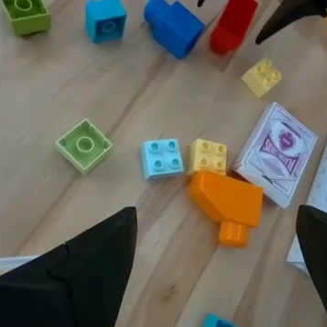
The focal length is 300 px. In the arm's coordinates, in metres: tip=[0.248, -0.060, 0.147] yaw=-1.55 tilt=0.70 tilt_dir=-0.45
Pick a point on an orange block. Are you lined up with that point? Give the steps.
Orange block: pixel (228, 201)
Going straight down, the gripper lands at: (137, 233)
Offset right in the image ~ 0.073 m
Offset up in the image ~ 0.027 m
Image right, in the arm's axes = (cos(yaw), sin(yaw)) = (cos(-1.55), sin(-1.55)) = (0.021, -1.000)
Image up, in the arm's axes = (-sin(yaw), cos(yaw)) = (1.000, 0.021)
Move = offset right * image right + offset up * image up = 0.073 * (0.021, -1.000) + 0.027 * (1.000, 0.021) = (0.029, -0.072) m
Goal = tip + move = (0.248, -0.060) + (0.029, -0.072) = (0.277, -0.132) m
Distance to move = sqrt(0.029**2 + (-0.072)**2) = 0.078 m
Lined up (within 0.02 m)? 0.078 >= 0.02, so no
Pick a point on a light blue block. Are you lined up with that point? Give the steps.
Light blue block: pixel (163, 157)
Going straight down, the gripper lands at: (137, 233)
Offset right in the image ~ 0.016 m
Offset up in the image ~ 0.066 m
Image right, in the arm's axes = (cos(yaw), sin(yaw)) = (cos(-1.55), sin(-1.55)) = (0.021, -1.000)
Image up, in the arm's axes = (-sin(yaw), cos(yaw)) = (1.000, 0.021)
Move = offset right * image right + offset up * image up = 0.016 * (0.021, -1.000) + 0.066 * (1.000, 0.021) = (0.066, -0.015) m
Goal = tip + move = (0.248, -0.060) + (0.066, -0.015) = (0.314, -0.075) m
Distance to move = sqrt(0.066**2 + (-0.015)**2) = 0.068 m
Lined up (within 0.02 m)? 0.068 >= 0.02, so no
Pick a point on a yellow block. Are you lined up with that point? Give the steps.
Yellow block: pixel (208, 155)
Going straight down, the gripper lands at: (137, 233)
Offset right in the image ~ 0.060 m
Offset up in the image ~ 0.073 m
Image right, in the arm's axes = (cos(yaw), sin(yaw)) = (cos(-1.55), sin(-1.55)) = (0.021, -1.000)
Image up, in the arm's axes = (-sin(yaw), cos(yaw)) = (1.000, 0.021)
Move = offset right * image right + offset up * image up = 0.060 * (0.021, -1.000) + 0.073 * (1.000, 0.021) = (0.074, -0.058) m
Goal = tip + move = (0.248, -0.060) + (0.074, -0.058) = (0.322, -0.118) m
Distance to move = sqrt(0.074**2 + (-0.058)**2) = 0.094 m
Lined up (within 0.02 m)? 0.094 >= 0.02, so no
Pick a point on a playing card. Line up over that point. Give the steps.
Playing card: pixel (278, 151)
Going straight down, the gripper lands at: (137, 233)
Offset right in the image ~ 0.140 m
Offset up in the image ~ 0.086 m
Image right, in the arm's axes = (cos(yaw), sin(yaw)) = (cos(-1.55), sin(-1.55)) = (0.021, -1.000)
Image up, in the arm's axes = (-sin(yaw), cos(yaw)) = (1.000, 0.021)
Move = offset right * image right + offset up * image up = 0.140 * (0.021, -1.000) + 0.086 * (1.000, 0.021) = (0.089, -0.138) m
Goal = tip + move = (0.248, -0.060) + (0.089, -0.138) = (0.337, -0.198) m
Distance to move = sqrt(0.089**2 + (-0.138)**2) = 0.164 m
Lined up before moving (within 0.02 m)? 0.164 >= 0.02, so no
